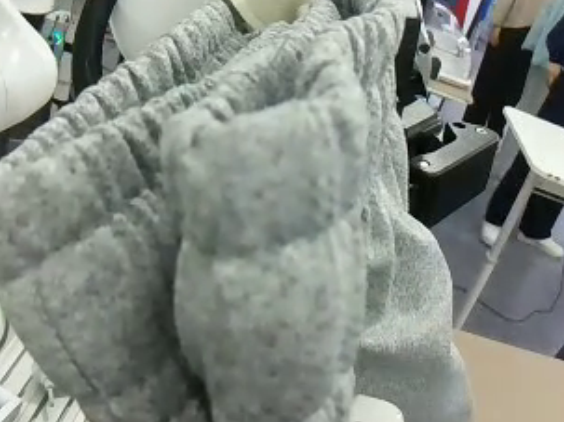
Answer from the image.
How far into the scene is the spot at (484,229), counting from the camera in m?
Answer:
3.46 meters
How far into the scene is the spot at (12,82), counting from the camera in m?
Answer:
0.66 meters
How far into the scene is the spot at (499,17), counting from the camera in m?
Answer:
3.85 meters
